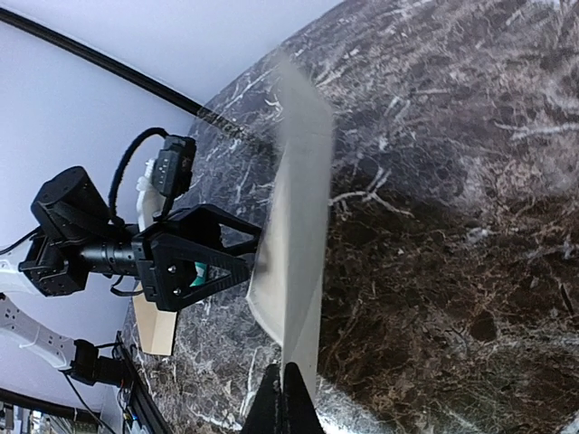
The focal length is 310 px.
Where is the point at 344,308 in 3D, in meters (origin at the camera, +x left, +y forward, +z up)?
(-0.047, 0.221, -0.068)

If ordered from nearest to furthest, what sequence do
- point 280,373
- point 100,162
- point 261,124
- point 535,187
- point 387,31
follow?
point 280,373, point 535,187, point 387,31, point 261,124, point 100,162

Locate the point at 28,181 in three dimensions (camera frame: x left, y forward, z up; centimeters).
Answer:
(67.4, 63.5, 9.8)

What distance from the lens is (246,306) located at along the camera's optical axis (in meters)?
0.319

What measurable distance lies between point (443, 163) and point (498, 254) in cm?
7.8

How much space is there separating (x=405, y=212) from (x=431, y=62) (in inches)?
5.74

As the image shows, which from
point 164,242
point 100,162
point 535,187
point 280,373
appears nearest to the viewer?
point 280,373

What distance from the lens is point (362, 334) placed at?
0.199 metres

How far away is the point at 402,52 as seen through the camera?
10.58 inches

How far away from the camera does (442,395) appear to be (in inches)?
5.45

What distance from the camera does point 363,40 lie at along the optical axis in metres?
0.333

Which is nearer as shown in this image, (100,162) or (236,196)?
(236,196)

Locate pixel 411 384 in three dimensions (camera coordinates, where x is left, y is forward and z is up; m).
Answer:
(-0.078, 0.157, -0.100)

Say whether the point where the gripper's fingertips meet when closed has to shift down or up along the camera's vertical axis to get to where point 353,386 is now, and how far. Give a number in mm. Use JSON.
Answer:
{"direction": "down", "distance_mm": 63}

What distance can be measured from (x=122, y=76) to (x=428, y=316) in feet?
3.220

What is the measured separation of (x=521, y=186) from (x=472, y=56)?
0.127 m

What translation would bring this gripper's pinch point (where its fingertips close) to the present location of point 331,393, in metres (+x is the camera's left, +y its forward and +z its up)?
(-0.036, 0.103, -0.074)

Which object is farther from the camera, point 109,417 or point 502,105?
point 109,417

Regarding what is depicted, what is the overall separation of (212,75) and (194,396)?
2.452 ft

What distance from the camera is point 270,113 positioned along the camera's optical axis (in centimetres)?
45.6

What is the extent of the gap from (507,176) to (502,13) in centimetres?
16.4

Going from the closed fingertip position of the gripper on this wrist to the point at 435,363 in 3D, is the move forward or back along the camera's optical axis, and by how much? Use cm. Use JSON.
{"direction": "forward", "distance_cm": 5.7}

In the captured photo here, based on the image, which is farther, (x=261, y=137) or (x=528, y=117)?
(x=261, y=137)

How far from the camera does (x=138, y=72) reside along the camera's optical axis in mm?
812

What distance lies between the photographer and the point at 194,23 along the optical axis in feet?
1.933

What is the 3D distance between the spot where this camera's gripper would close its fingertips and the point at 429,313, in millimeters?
117

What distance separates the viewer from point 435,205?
0.192 metres
